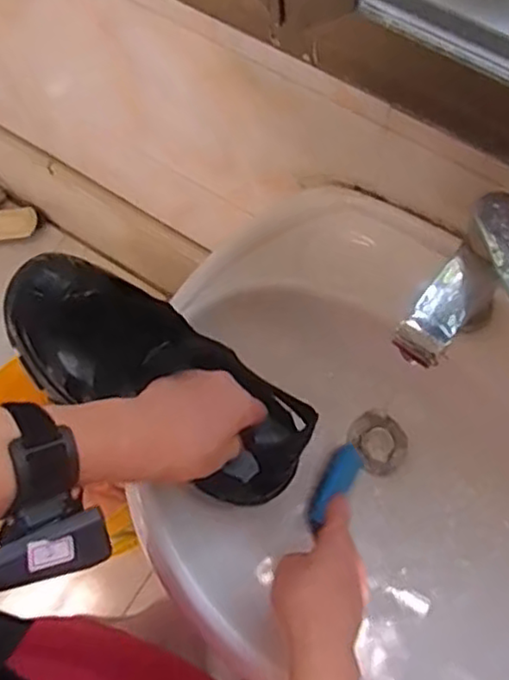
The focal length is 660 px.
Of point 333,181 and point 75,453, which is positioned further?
point 333,181

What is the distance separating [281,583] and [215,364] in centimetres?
16.7

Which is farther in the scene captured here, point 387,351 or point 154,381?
point 387,351

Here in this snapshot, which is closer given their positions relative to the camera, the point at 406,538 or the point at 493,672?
the point at 493,672

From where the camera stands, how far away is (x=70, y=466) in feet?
1.355

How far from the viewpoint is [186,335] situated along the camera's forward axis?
0.549 metres

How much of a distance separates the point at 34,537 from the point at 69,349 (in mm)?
181

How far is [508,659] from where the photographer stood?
0.531 metres

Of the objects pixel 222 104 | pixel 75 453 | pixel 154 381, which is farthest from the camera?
pixel 222 104

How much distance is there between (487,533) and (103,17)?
636 mm

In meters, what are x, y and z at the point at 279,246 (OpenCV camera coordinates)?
(0.025, -0.091, 0.620)

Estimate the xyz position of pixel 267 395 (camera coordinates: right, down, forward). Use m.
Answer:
(0.013, 0.042, 0.550)

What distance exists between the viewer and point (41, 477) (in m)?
0.404

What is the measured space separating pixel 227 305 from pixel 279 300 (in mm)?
49

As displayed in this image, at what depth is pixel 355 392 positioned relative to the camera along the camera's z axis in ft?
2.084

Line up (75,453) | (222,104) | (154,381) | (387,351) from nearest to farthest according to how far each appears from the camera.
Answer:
(75,453) < (154,381) < (387,351) < (222,104)

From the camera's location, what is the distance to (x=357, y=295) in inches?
23.69

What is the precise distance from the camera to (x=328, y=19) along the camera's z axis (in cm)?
46.3

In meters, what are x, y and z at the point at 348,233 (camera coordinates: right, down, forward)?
(0.092, -0.103, 0.614)

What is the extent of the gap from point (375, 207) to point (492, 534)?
31.8 cm

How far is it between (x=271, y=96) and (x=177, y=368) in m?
0.280

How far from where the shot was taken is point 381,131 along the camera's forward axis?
0.539 m

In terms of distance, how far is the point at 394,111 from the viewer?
1.670ft
